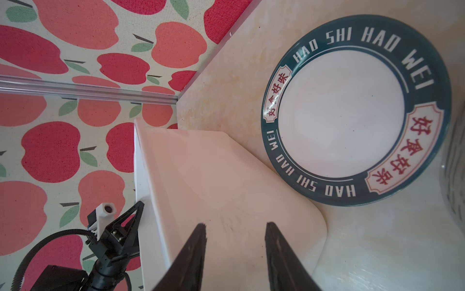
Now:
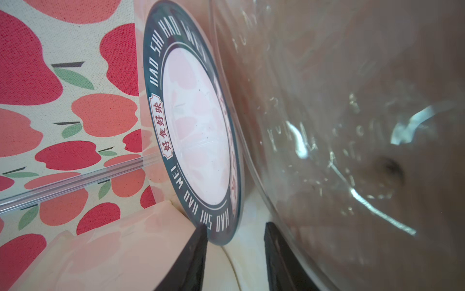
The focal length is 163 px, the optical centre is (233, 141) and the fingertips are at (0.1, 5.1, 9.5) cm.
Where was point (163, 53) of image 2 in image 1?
[336, 45]
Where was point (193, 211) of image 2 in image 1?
[286, 172]
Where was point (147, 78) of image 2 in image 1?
[292, 51]
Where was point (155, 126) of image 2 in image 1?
[268, 90]
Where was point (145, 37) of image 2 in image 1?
[328, 23]
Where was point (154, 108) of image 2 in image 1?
[278, 77]
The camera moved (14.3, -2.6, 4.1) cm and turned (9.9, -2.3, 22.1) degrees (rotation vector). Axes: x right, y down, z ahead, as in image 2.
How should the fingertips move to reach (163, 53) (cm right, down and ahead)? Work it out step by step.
Same point in image 1: (336, 45)
Lens distortion: small
Without the rotation = (336, 45) rotated by (-9.9, 2.3, -22.1) degrees = (299, 48)
Disparity in x = 299 - 163 = 136 px
Pixels from centre = 299 - 233 = 66 px
Depth = (focal length · move right - pixels from centre · move ahead) / disparity = (163 · 14.3 - 66 · 4.1) / 136 = (2330.9 - 270.6) / 136 = 2060.3 / 136 = 15.1 cm
Right of the camera ≈ -6.4 cm
Down from the camera ≈ -7.6 cm
Offset = (right, down, depth) - fingertips = (-6.4, -7.6, 15.1) - (0.1, 5.1, 9.5) = (-6.5, -12.7, 5.6) cm
Would the fingertips close on that exact spot? no
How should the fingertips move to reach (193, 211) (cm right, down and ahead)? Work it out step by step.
Same point in image 1: (286, 172)
Lens distortion: small
Without the rotation = (286, 172) rotated by (-9.9, 2.3, -22.1) degrees = (309, 177)
Disparity in x = 309 - 193 = 116 px
Pixels from centre = 309 - 233 = 76 px
Depth = (focal length · move right - pixels from centre · move ahead) / disparity = (163 · 14.3 - 76 · 4.1) / 116 = (2330.9 - 311.6) / 116 = 2019.3 / 116 = 17.4 cm
Right of the camera ≈ -4.3 cm
Down from the camera ≈ 7.0 cm
Offset = (right, down, depth) - fingertips = (-4.3, 7.0, 17.4) - (0.1, 5.1, 9.5) = (-4.4, 1.9, 7.9) cm
Would the fingertips close on that exact spot? no
